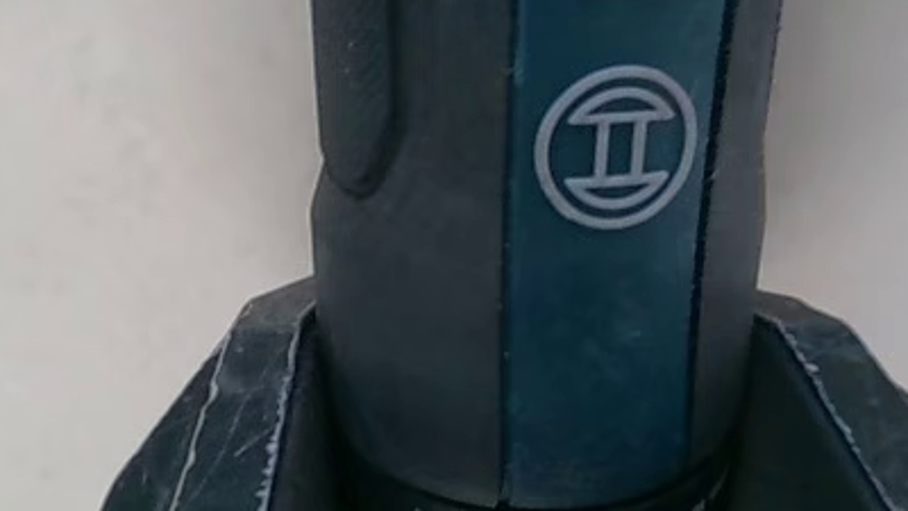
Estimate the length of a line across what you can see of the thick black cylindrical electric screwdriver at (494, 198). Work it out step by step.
Real size ≈ 3.5 cm
Edges: (316, 198), (761, 198)
Size in the image = 761 - 316 = 445 px
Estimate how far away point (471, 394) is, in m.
0.068
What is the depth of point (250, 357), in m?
0.073
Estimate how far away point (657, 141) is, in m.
0.062
